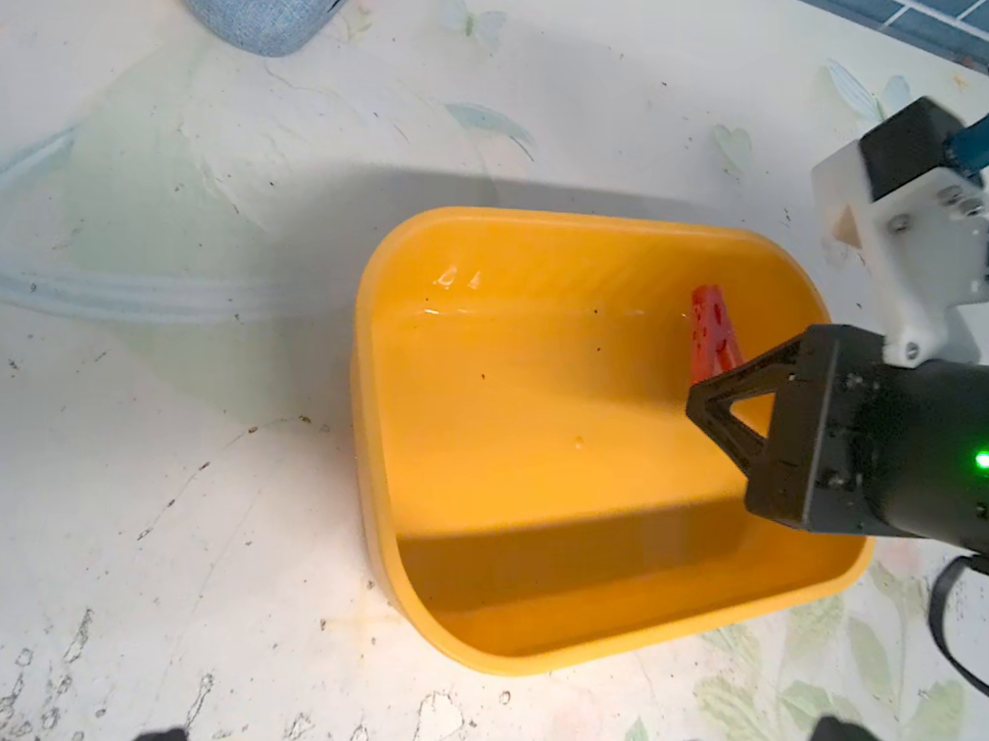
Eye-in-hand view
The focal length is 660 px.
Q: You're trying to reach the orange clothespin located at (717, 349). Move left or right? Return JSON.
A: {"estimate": "right"}
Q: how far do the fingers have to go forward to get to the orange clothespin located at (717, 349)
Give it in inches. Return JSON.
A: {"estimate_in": 9.6}
